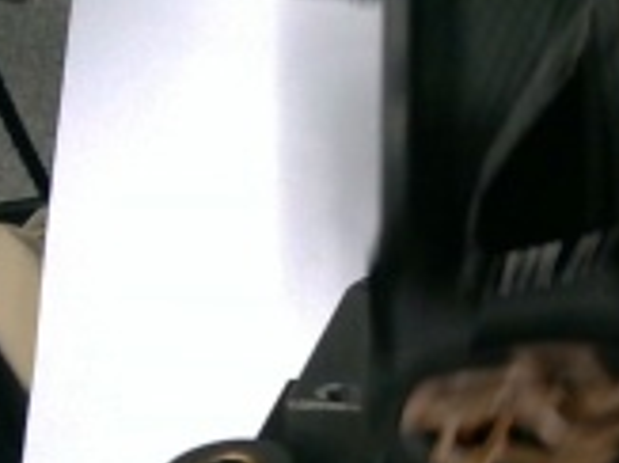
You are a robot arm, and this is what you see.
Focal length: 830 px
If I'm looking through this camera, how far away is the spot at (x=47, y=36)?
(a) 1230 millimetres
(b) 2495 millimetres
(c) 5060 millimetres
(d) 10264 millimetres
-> a
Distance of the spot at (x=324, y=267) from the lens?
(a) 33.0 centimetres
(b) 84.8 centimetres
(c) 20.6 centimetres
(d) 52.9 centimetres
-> c
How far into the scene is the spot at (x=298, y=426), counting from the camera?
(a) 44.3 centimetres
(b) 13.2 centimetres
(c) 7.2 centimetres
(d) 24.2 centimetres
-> c
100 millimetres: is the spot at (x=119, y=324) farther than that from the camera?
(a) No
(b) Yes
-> b
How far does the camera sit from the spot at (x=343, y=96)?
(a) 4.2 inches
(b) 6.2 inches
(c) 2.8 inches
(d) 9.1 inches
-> d
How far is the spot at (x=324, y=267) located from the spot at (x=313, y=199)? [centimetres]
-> 2.1 centimetres
